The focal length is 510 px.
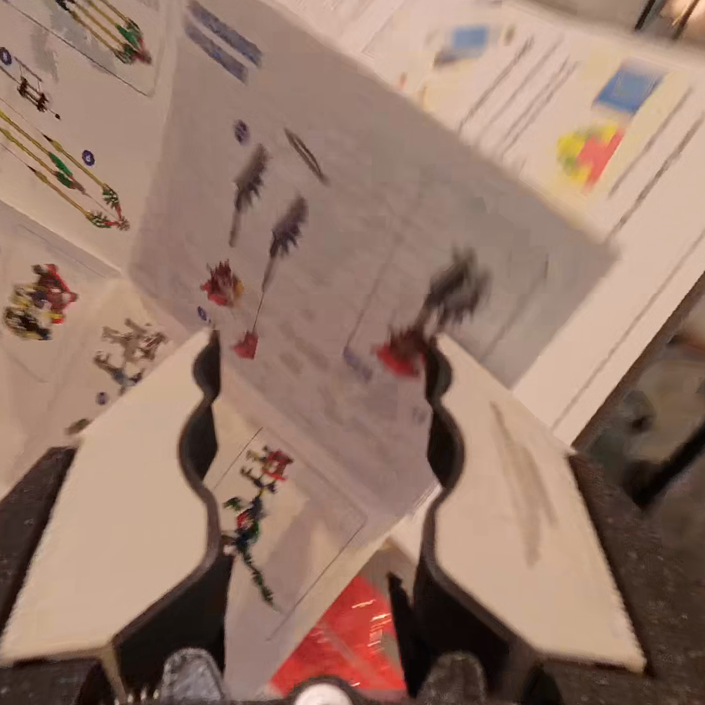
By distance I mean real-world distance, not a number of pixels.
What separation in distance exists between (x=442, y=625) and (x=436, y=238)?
108mm

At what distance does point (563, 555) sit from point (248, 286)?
152 mm

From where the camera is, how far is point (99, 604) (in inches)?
2.43

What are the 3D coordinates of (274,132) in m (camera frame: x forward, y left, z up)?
(0.172, 0.026, 0.071)

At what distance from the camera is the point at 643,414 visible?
2279mm

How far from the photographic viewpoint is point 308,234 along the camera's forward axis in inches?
6.90

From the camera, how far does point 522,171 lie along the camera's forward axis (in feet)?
0.919

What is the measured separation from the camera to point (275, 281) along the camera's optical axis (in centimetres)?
18.8

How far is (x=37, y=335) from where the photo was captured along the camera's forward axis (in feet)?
0.780

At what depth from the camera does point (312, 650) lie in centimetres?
33.1

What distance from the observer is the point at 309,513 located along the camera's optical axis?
0.723 feet

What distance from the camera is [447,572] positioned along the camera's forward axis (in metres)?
0.069

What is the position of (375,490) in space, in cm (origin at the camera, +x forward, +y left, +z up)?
(20.6, -0.9, -5.7)

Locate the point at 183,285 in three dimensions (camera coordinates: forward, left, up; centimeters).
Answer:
(21.1, 7.1, 2.7)
